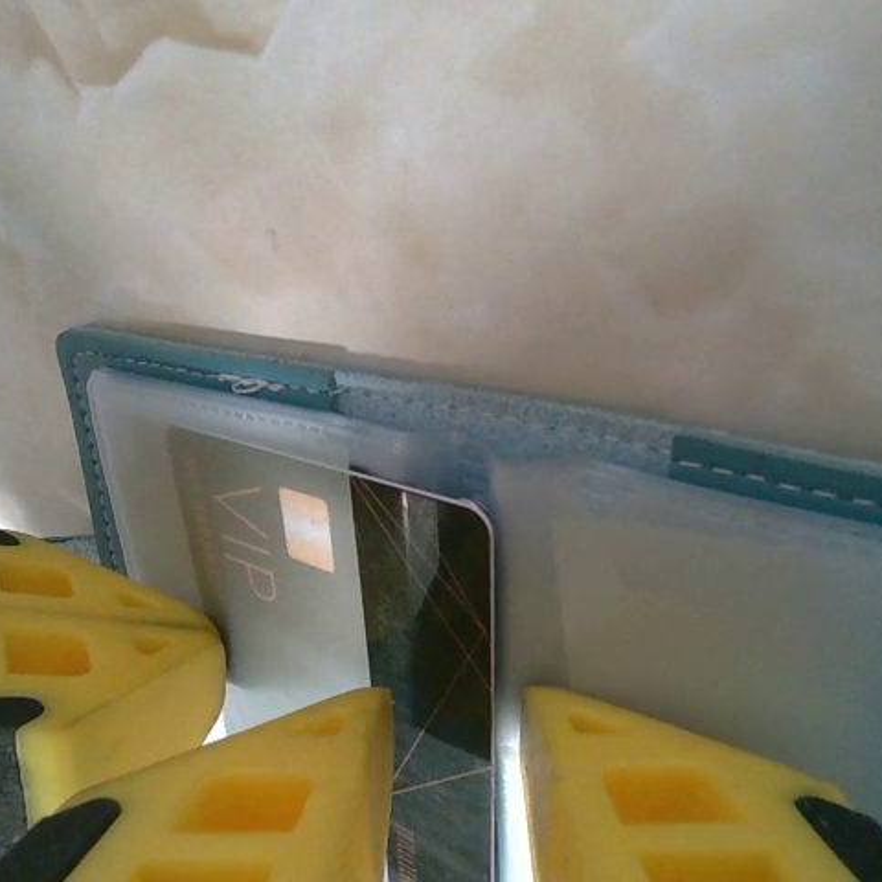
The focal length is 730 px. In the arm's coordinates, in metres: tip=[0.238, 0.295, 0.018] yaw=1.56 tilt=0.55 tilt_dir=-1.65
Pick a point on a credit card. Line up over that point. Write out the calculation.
Credit card: at (346, 579)
Going straight down, the gripper lands at: (465, 714)
Error right in the image ≈ -0.018 m
Error up in the image ≈ 0.015 m
Image right, in the arm's axes = (cos(yaw), sin(yaw)) = (cos(1.56), sin(1.56)) = (0.011, 1.000)
Image up, in the arm's axes = (-sin(yaw), cos(yaw)) = (-1.000, 0.011)
Move = error right * image right + error up * image up = -0.018 * (0.011, 1.000) + 0.015 * (-1.000, 0.011) = (-0.015, -0.018) m
Target = tip + move = (0.238, 0.295) + (-0.015, -0.018) = (0.223, 0.277) m
Length of the move = sqrt((-0.015)^2 + (-0.018)^2) = 0.023 m
Lined up to begin with (within 0.02 m)? 0.023 >= 0.02, so no
